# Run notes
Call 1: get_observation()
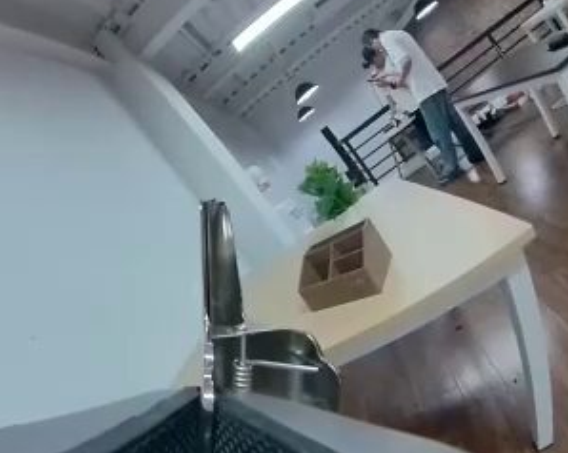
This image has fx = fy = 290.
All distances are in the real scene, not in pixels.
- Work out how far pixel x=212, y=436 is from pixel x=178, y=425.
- 1.6 cm
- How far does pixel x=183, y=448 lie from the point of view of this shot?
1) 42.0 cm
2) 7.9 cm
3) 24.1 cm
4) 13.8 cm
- 2) 7.9 cm
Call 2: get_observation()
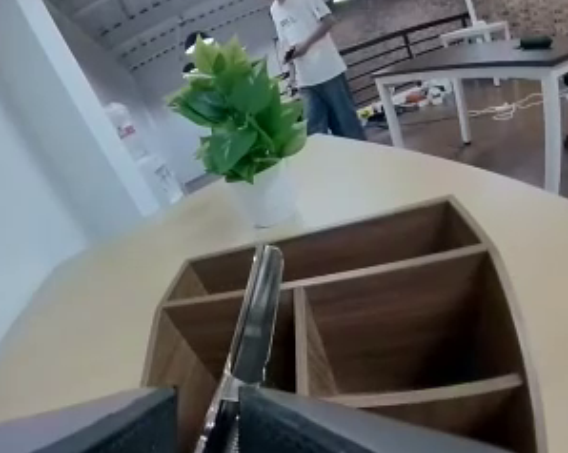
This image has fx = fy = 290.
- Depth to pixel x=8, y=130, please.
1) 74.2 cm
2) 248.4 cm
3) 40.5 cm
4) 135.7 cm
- 1) 74.2 cm
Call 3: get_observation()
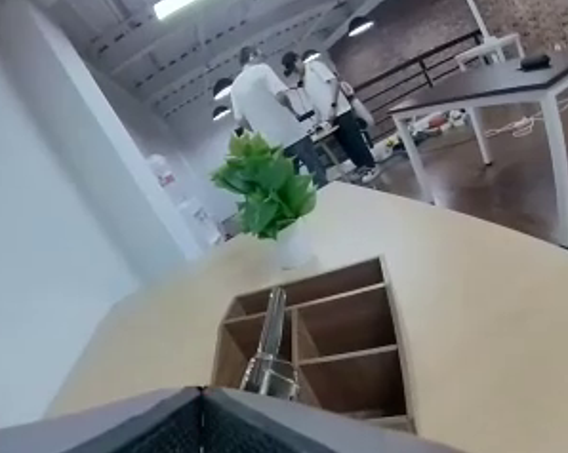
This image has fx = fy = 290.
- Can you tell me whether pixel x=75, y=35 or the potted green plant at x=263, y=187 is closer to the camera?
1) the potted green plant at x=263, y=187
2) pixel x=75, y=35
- 1) the potted green plant at x=263, y=187
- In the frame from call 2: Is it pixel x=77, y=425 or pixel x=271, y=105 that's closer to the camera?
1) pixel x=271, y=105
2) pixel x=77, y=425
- 2) pixel x=77, y=425
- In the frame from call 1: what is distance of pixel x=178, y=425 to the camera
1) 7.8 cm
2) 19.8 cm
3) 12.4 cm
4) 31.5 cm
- 1) 7.8 cm
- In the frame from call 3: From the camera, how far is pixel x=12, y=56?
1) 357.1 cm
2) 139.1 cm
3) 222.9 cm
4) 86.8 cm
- 4) 86.8 cm
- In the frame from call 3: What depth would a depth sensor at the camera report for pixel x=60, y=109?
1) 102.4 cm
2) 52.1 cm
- 1) 102.4 cm
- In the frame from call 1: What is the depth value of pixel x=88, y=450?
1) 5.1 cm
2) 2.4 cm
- 1) 5.1 cm
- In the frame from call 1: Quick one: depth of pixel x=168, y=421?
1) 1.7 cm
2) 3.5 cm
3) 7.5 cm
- 3) 7.5 cm
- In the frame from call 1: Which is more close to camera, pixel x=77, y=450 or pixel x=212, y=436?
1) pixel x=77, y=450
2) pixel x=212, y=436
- 1) pixel x=77, y=450
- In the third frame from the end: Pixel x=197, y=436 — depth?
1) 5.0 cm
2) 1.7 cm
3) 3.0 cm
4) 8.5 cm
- 4) 8.5 cm
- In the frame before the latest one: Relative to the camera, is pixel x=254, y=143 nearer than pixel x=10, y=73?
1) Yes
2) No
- 1) Yes
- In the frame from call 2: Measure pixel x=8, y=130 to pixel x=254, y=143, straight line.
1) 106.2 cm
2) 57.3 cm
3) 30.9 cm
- 1) 106.2 cm
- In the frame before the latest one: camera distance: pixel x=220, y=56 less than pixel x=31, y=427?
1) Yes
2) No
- 2) No
